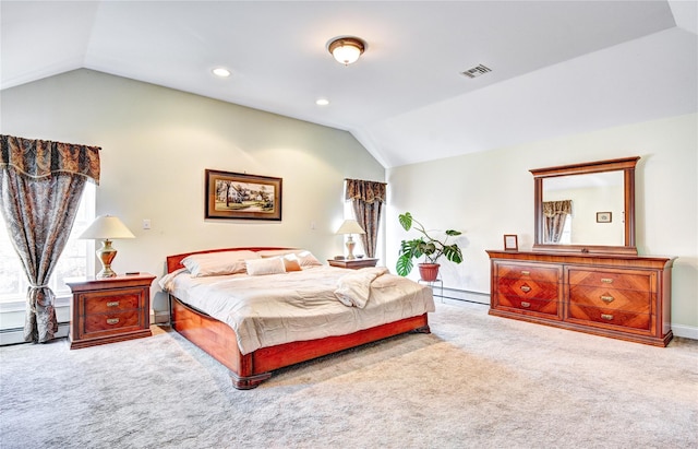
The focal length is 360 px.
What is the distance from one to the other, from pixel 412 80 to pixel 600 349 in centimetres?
333

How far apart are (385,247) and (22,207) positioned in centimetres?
508

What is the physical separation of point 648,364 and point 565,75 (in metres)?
2.85

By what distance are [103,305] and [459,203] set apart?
487cm

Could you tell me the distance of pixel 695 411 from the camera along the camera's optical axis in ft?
7.35

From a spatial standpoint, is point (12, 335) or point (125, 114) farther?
point (125, 114)

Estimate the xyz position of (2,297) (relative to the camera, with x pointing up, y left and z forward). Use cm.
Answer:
(-72, 341, 354)

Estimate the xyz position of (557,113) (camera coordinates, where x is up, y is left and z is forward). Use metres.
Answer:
(1.34, -2.52, 4.33)

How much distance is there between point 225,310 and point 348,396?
3.73 ft

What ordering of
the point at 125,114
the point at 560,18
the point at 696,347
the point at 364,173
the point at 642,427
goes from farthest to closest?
the point at 364,173 → the point at 125,114 → the point at 696,347 → the point at 560,18 → the point at 642,427

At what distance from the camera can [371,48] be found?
3.34m

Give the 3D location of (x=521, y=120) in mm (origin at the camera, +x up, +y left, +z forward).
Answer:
(1338, -2233, 4641)

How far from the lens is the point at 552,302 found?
4.18m

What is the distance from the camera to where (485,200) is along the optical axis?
5.43 meters

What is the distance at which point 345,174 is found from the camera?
611cm

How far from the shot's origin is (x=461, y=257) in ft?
18.6

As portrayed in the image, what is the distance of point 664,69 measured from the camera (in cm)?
341

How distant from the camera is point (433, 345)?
3.47 metres

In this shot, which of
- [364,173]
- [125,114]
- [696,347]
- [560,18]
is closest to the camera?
[560,18]

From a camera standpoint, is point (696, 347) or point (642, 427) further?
point (696, 347)

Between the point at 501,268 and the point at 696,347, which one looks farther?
the point at 501,268

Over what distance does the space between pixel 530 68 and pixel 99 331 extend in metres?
5.05

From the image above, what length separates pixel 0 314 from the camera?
135 inches
